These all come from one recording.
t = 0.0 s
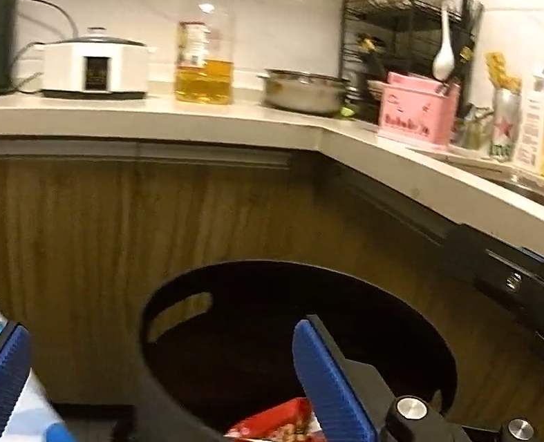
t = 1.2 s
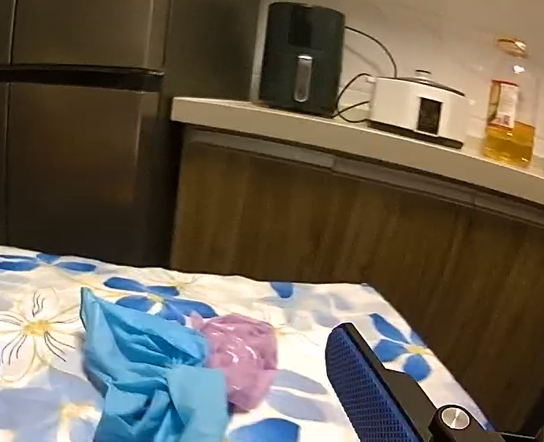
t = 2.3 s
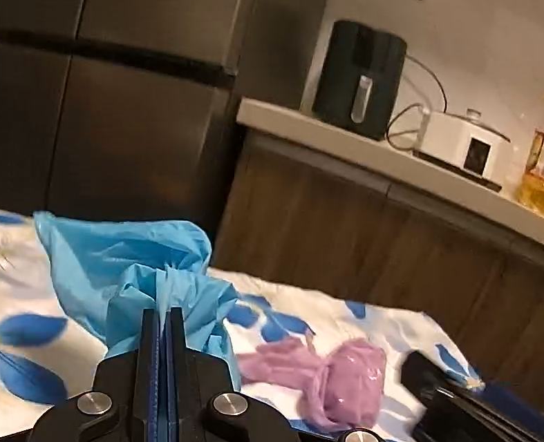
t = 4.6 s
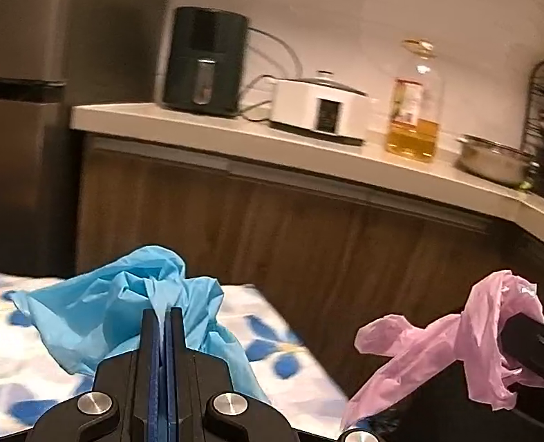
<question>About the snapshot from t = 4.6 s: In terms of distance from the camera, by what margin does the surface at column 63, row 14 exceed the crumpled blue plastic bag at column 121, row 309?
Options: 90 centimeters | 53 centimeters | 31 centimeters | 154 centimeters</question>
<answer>53 centimeters</answer>
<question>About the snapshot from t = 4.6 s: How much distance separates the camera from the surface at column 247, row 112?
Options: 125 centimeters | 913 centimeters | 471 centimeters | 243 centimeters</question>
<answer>125 centimeters</answer>
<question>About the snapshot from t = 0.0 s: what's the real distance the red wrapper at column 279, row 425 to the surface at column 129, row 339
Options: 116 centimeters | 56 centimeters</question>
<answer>56 centimeters</answer>
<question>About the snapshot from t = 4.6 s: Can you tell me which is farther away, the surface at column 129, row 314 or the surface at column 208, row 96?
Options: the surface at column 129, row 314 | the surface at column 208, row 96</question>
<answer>the surface at column 208, row 96</answer>
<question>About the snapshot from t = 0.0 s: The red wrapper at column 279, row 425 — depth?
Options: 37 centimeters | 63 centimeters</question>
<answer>37 centimeters</answer>
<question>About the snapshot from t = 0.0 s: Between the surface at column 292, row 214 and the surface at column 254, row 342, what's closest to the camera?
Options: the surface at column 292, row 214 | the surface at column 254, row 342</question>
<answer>the surface at column 254, row 342</answer>
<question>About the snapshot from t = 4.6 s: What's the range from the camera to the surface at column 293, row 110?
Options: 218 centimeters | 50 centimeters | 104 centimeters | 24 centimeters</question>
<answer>104 centimeters</answer>
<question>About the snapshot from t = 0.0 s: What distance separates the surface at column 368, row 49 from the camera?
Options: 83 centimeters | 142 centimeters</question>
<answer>83 centimeters</answer>
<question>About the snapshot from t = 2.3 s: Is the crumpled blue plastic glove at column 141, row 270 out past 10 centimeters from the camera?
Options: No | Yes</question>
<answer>Yes</answer>
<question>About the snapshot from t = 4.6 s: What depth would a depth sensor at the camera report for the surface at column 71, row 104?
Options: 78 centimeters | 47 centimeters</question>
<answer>78 centimeters</answer>
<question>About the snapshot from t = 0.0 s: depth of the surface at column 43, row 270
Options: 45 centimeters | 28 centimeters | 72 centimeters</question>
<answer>72 centimeters</answer>
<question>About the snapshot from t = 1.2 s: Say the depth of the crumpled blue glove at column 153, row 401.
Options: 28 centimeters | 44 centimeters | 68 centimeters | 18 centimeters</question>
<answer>18 centimeters</answer>
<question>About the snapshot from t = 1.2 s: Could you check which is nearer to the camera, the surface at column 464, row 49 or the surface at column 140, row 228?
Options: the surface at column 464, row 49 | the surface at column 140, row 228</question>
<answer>the surface at column 140, row 228</answer>
